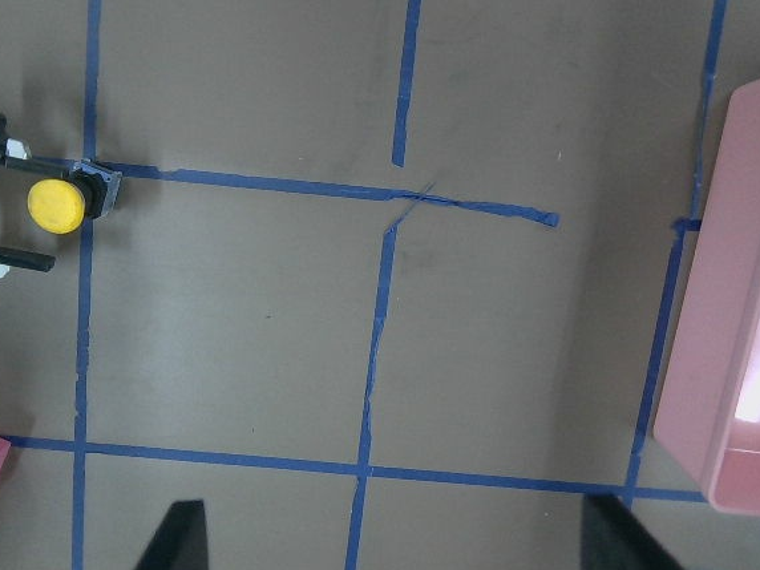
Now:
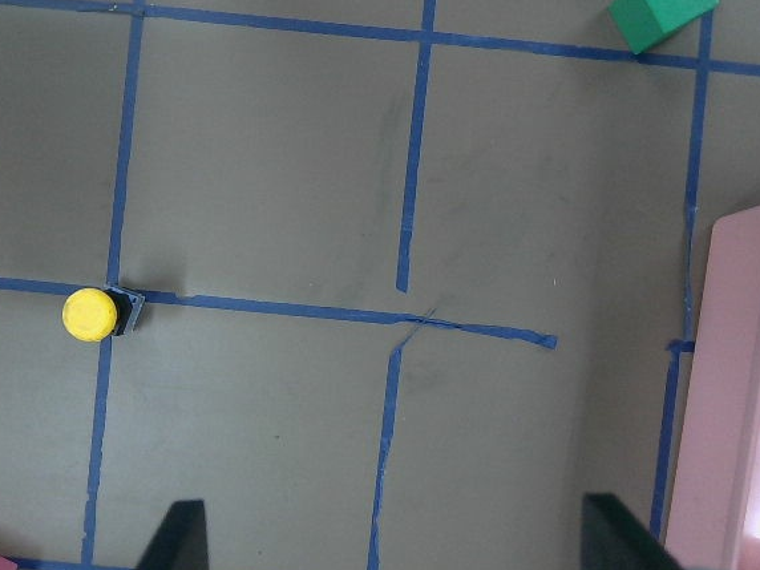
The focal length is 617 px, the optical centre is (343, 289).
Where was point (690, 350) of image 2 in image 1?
[695, 228]
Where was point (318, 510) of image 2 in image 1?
[310, 389]
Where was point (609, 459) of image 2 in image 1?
[604, 339]
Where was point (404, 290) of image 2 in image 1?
[400, 164]
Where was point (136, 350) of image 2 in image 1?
[117, 228]
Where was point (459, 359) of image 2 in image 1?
[455, 237]
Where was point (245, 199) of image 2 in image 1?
[228, 64]
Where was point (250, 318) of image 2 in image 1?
[237, 194]
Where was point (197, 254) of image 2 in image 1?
[178, 124]
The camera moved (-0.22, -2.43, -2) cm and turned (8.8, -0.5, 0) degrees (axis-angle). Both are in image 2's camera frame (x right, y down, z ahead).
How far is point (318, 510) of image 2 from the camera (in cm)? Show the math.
In image 1: (310, 389)
Lens distortion: small
Without the rotation = (310, 389) rotated by (-8.8, 0.5, 0) degrees = (314, 489)
Shift in y = 489 - 510 = -21 px
Pixels from centre = 489 - 289 = 200 px
Depth = (focal length · move down - pixels from centre · move ahead) / shift = (617 · (-2.43) - 200 · (-2)) / (-21) = (-1499.31 - (-400)) / (-21) = -1099.31 / (-21) = 52.3 cm
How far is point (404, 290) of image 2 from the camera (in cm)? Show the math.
In image 1: (400, 164)
Lens distortion: small
Without the rotation = (400, 164) rotated by (-8.8, 0.5, 0) degrees = (404, 260)
Shift in y = 260 - 290 = -30 px
Pixels from centre = 260 - 289 = -29 px
Depth = (focal length · move down - pixels from centre · move ahead) / shift = (617 · (-2.43) - (-29) · (-2)) / (-30) = (-1499.31 - 58) / (-30) = -1557.31 / (-30) = 51.9 cm
